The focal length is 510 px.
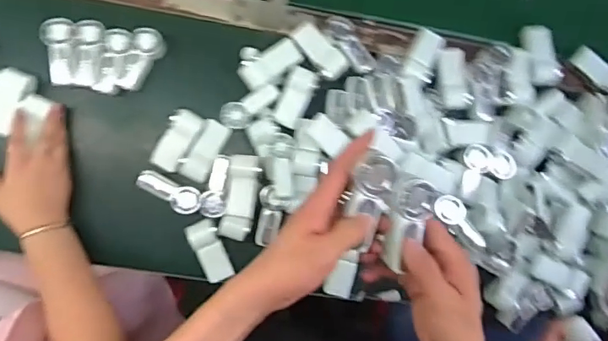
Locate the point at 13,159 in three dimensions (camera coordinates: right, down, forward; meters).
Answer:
(-0.394, -0.015, 0.690)

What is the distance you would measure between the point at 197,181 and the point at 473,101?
1.451 ft

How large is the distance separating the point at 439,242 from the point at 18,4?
695 millimetres

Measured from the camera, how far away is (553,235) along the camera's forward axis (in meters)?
0.806

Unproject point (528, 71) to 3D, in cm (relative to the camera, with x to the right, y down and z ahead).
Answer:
(35.0, -15.5, 79.6)

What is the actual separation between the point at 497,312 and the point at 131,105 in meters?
0.660

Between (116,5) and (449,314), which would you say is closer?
(449,314)

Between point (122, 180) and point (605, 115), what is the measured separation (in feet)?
2.423

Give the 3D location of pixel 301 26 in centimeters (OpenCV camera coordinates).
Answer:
(-0.5, -22.1, 78.4)

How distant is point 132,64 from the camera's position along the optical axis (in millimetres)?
736

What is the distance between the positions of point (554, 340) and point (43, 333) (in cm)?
71.8

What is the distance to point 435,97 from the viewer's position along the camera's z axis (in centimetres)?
77.2

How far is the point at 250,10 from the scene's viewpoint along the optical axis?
0.782 meters

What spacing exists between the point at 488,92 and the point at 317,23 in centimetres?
28.3

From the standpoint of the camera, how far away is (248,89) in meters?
0.763

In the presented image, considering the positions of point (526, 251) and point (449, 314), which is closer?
point (449, 314)

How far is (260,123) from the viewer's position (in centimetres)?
76.7

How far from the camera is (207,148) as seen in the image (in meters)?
0.754

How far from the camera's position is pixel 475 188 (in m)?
0.789

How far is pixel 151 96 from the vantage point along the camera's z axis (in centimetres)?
75.2

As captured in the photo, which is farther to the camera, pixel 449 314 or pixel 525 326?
pixel 525 326
